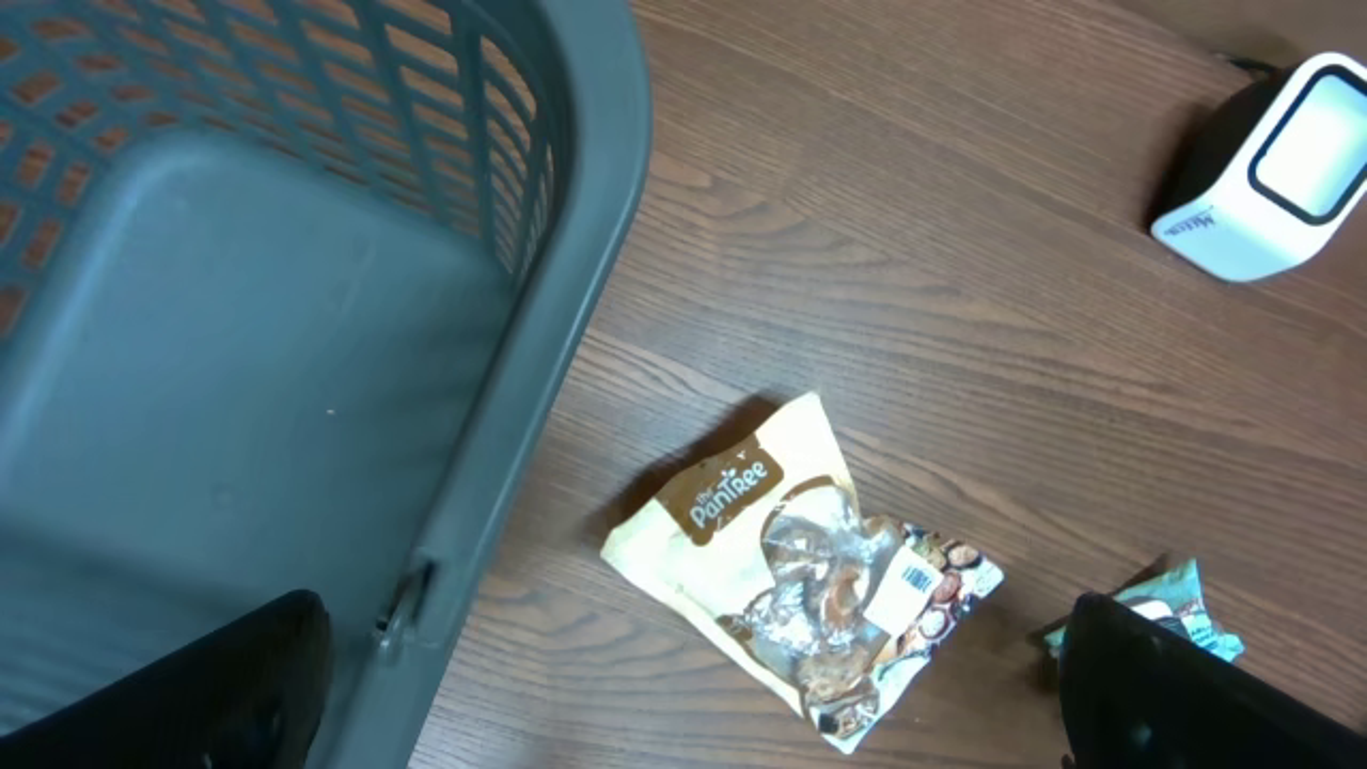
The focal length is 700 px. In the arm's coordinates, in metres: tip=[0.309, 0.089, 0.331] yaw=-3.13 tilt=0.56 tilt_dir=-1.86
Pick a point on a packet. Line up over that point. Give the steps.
Packet: pixel (823, 590)
Going straight down, the gripper lands at: (584, 482)
Offset right in the picture: about 0.143 m
Offset up in the picture: about -0.063 m
Picture right, in the arm's axes = (cos(yaw), sin(yaw)) = (cos(-3.13), sin(-3.13)) = (-1.000, -0.012)
Picture up, in the arm's axes = (-sin(yaw), cos(yaw)) = (0.012, -1.000)
Move = offset right * picture right + offset up * picture up = 0.143 * (-1.000, -0.012) + (-0.063) * (0.012, -1.000) = (-0.144, 0.061) m
Target = tip + move = (0.309, 0.089) + (-0.144, 0.061) = (0.165, 0.150) m
Distance to move = sqrt((-0.144)^2 + 0.061^2) = 0.156 m
Lined up before the move (within 0.02 m)? 0.156 >= 0.02, so no
